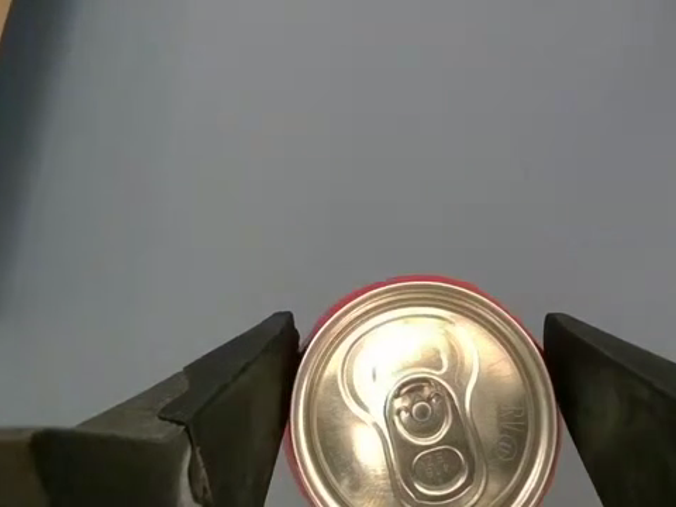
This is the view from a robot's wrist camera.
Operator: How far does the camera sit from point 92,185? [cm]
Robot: Approximately 22.3 cm.
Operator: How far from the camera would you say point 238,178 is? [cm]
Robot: Its depth is about 21.9 cm.
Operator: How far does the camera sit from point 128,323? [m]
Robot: Around 0.204 m.
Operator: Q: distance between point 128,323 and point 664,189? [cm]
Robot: Roughly 25.4 cm in a straight line.
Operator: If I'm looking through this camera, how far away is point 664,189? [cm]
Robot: 20.5 cm or so.
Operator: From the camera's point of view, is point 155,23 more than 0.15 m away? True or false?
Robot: true
